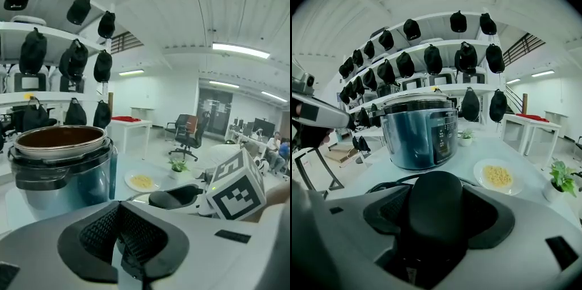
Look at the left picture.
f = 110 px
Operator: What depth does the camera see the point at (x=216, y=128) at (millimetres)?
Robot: I'd estimate 4604 mm.
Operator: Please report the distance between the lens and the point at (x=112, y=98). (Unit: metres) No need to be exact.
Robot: I'd say 3.95 m.
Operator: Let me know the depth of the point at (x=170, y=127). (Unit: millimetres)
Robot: About 3990 mm from the camera.
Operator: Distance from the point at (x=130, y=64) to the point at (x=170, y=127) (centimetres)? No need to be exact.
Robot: Straight line: 299 cm.
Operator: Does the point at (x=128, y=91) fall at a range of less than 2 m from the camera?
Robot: No.
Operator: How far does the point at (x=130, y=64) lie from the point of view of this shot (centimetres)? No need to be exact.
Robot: Estimated at 386 cm.
